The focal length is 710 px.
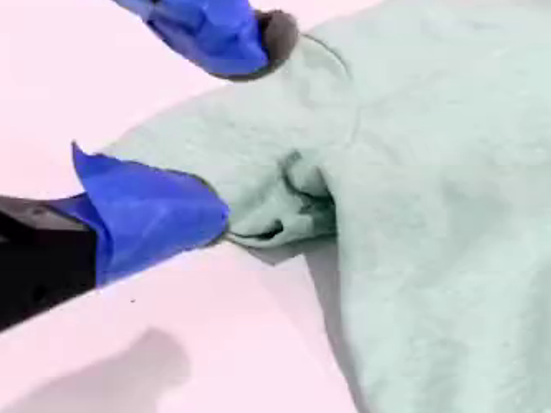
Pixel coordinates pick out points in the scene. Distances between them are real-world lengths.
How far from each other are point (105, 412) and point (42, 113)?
4.71 inches

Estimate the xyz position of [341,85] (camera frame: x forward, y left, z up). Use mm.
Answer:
(219, -21, 42)

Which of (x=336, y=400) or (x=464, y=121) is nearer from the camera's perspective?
(x=336, y=400)

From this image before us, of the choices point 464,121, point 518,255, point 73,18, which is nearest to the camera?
point 518,255

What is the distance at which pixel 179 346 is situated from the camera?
0.15 meters

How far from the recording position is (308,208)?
0.579ft

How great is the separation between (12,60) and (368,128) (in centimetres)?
12.9

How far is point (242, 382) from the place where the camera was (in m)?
0.14

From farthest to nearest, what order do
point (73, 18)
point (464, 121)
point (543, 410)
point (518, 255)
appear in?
point (73, 18) > point (464, 121) > point (518, 255) > point (543, 410)

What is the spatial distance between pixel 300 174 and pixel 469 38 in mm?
103

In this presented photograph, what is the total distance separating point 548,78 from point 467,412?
0.442 ft

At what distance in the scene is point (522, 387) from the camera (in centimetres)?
13.6

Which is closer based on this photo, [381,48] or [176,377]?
[176,377]

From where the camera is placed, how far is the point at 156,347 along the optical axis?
149 mm

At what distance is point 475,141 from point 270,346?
92 mm

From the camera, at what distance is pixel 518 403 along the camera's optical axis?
0.436 feet

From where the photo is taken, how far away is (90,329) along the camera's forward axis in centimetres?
15.4

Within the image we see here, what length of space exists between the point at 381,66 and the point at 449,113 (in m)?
0.03

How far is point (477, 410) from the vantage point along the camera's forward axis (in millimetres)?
132

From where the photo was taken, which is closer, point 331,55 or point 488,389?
point 488,389

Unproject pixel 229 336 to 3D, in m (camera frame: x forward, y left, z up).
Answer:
(0.151, 0.010, -0.030)

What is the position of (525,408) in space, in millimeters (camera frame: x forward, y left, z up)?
(132, -46, -41)

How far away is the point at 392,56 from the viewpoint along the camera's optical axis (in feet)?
0.77
